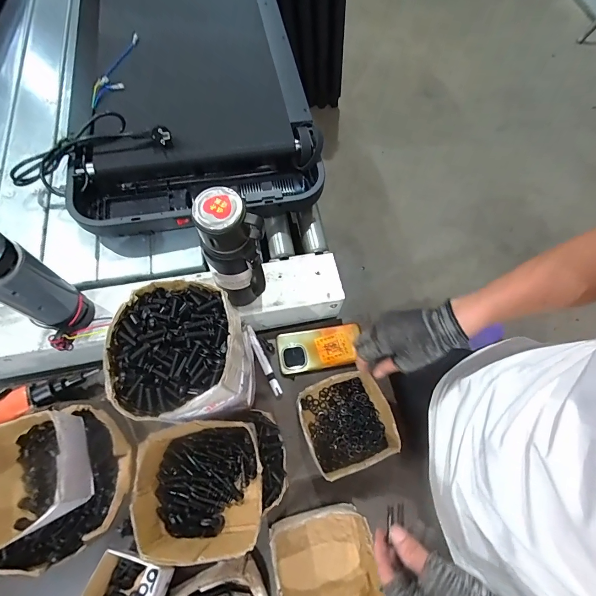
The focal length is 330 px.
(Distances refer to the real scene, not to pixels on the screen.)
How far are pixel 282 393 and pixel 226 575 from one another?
0.265 m

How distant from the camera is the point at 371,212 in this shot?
5.294 ft

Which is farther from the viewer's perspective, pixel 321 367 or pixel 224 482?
pixel 321 367

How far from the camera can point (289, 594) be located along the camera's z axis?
502 millimetres

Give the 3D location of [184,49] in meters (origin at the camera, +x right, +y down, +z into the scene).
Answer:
(-0.265, -0.582, 0.781)

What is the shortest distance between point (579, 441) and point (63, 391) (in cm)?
70.0

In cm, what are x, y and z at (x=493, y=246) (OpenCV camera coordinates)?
(89.3, -23.6, 152.5)

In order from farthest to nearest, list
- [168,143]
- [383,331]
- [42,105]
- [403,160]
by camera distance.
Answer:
[403,160], [42,105], [168,143], [383,331]

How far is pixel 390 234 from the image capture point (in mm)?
1587

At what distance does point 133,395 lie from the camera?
36.1 cm

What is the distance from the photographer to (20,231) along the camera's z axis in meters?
0.641

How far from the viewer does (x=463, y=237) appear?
155.3 cm

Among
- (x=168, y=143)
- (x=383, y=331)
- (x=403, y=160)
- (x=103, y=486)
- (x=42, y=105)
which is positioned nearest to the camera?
(x=383, y=331)

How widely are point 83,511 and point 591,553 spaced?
1.950ft

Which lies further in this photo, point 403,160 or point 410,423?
point 403,160

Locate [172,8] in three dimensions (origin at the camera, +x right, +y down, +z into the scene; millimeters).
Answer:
(-302, -698, 803)

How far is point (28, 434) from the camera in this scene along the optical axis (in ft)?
1.637

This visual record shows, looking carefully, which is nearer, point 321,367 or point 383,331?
point 383,331

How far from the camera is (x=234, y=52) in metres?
0.783

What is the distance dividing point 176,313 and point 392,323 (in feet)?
0.909

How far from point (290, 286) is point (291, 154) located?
0.273 m

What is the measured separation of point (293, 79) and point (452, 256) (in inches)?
43.85

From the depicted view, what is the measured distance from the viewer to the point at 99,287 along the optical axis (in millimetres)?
606
